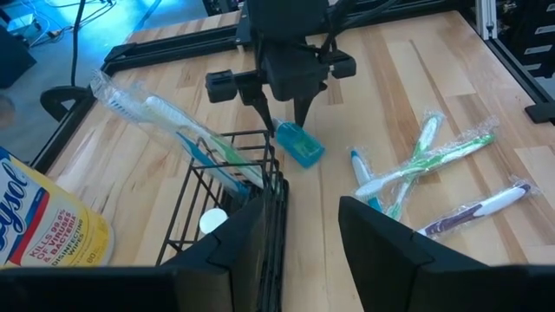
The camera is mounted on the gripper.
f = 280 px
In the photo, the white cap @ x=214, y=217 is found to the left of the gripper.
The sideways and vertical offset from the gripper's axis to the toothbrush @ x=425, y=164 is 0.148 m right and 0.054 m down.
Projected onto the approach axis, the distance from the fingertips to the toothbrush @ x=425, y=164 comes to 0.188 m.
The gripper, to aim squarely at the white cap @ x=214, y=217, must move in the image down.
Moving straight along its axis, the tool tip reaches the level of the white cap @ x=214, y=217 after 0.089 m.
